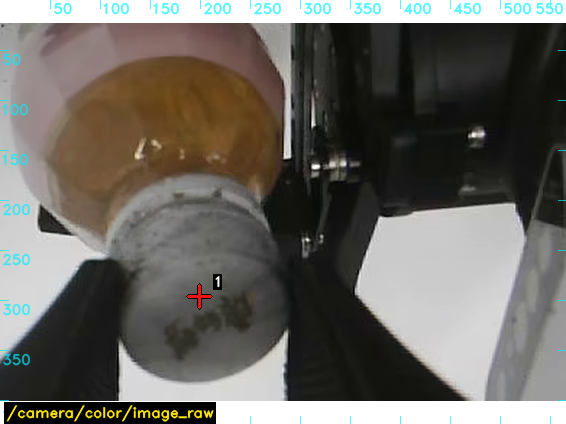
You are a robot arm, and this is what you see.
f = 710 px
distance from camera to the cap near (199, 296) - 11 cm
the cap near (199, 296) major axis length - 4 cm
